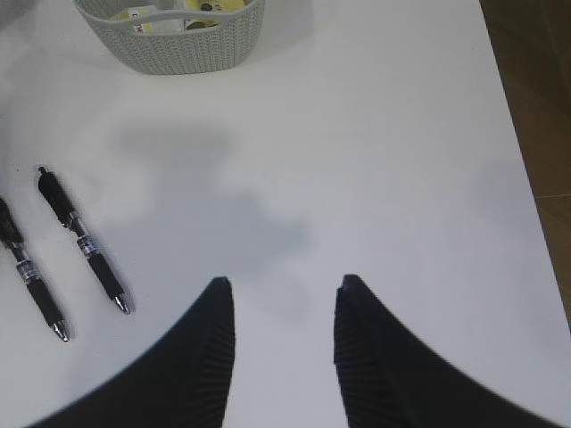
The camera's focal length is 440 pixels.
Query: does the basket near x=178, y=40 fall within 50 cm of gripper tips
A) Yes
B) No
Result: A
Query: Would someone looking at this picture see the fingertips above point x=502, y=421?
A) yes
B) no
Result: A
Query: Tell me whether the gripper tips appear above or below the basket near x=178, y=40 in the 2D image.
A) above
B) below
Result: B
